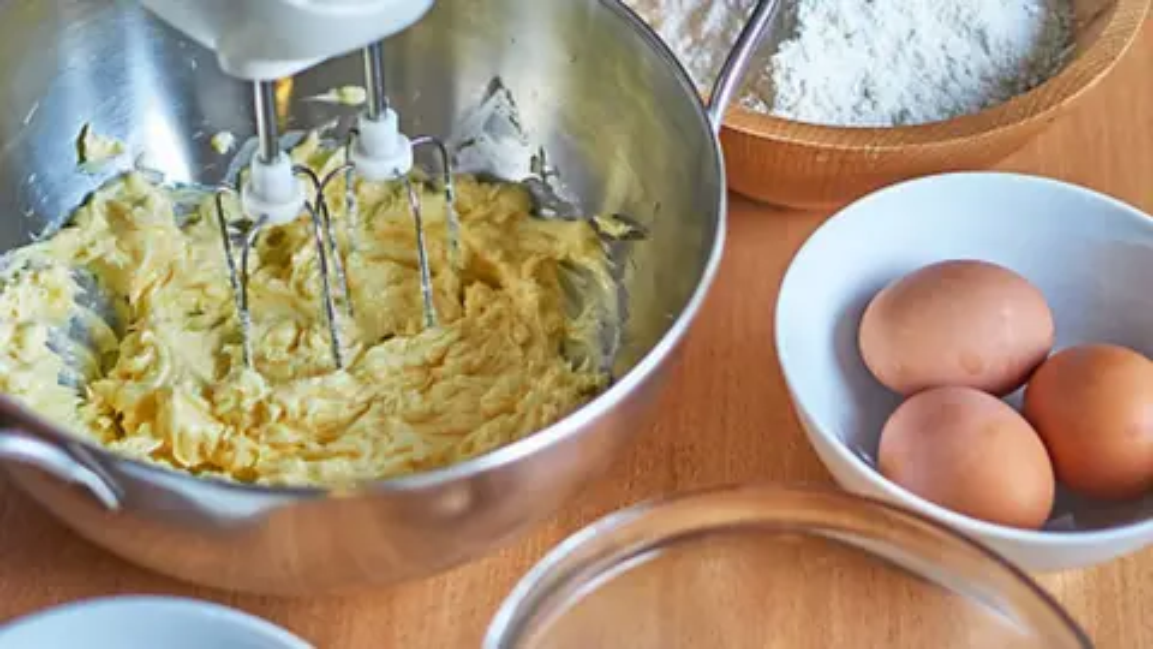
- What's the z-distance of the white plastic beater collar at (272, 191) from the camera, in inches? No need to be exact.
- Close to 28 in.
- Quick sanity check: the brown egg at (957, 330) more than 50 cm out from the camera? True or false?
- true
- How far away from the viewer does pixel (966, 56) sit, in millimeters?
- About 851 mm from the camera.
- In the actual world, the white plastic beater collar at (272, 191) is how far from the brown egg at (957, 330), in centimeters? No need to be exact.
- 21 cm or so.
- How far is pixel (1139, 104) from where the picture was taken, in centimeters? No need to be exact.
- It's roughly 88 cm from the lens.
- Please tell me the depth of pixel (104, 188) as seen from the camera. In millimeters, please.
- The depth is 810 mm.
